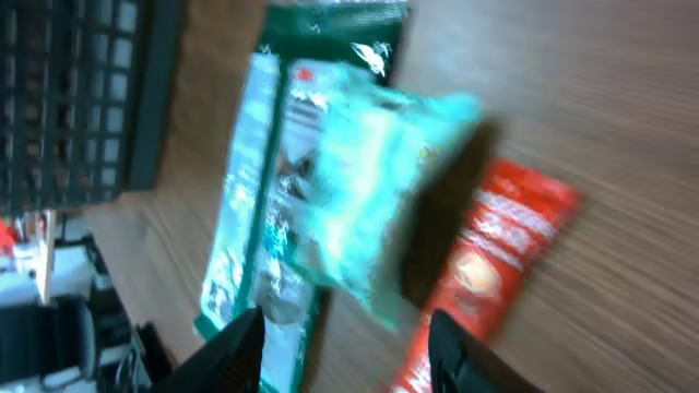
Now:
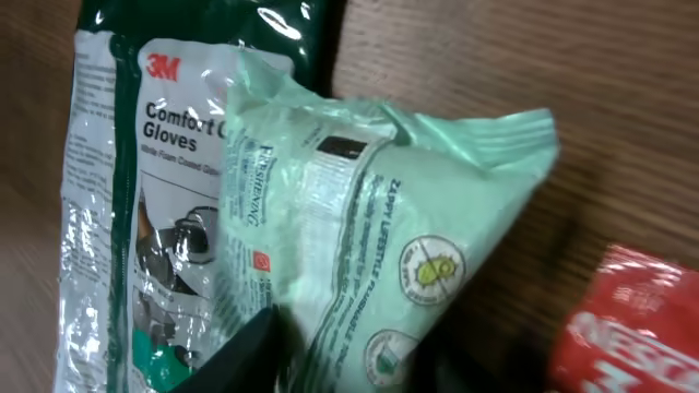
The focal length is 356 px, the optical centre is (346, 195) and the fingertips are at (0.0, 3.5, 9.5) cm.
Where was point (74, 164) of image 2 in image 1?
[243, 130]
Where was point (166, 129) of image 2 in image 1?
[301, 108]
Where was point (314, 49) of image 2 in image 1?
[380, 67]
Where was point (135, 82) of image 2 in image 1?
[286, 83]
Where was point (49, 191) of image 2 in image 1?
[217, 152]
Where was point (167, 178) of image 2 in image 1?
[299, 133]
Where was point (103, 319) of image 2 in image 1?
[247, 221]
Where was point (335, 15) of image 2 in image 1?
[392, 50]
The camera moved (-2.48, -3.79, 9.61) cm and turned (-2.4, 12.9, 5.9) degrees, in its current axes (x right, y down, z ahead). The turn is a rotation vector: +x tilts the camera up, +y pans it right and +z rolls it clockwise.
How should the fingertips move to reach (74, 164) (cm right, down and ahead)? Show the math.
Match in image 1: (243, 130)
Lens distortion: small
With the camera's turn undone = (243, 130) rotated by (2.4, -12.9, -5.9) degrees = (139, 124)
Disparity in x = 139 - 74 = 65 px
Pixels from centre = 139 - 346 = -207 px
Depth = (focal length * move right - pixels from centre * move ahead) / disparity = (356 * (-2.48) - (-207) * 9.61) / 65 = (-882.88 - (-1989.27)) / 65 = 1106.39 / 65 = 17.0 cm
Right of the camera = (x - centre x) * depth / focal length = (74 - 346) * 17.0 / 356 = -13.0 cm
Down from the camera = (y - centre y) * depth / focal length = (164 - 195) * 17.0 / 356 = -1.5 cm
From the fingertips = (right, down, depth) - fingertips = (-13.0, -1.5, 17.0) - (0.0, 3.5, 9.5) = (-13.0, -5.0, 7.5) cm
Would the fingertips close on that exact spot? no
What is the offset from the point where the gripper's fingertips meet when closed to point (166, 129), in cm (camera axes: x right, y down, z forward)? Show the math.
Match in image 1: (301, 108)
Lens distortion: small
With the camera's turn undone = (301, 108) rotated by (2.4, -12.9, -5.9) degrees = (204, 96)
Disparity in x = 204 - 166 = 38 px
Pixels from centre = 204 - 346 = -142 px
Depth = (focal length * move right - pixels from centre * move ahead) / disparity = (356 * (-2.48) - (-142) * 9.61) / 38 = (-882.88 - (-1364.62)) / 38 = 481.74 / 38 = 12.7 cm
Right of the camera = (x - centre x) * depth / focal length = (166 - 346) * 12.7 / 356 = -6.4 cm
Down from the camera = (y - centre y) * depth / focal length = (129 - 195) * 12.7 / 356 = -2.4 cm
From the fingertips = (right, down, depth) - fingertips = (-6.4, -2.4, 12.7) - (0.0, 3.5, 9.5) = (-6.4, -5.9, 3.2) cm
Would the fingertips close on that exact spot? no
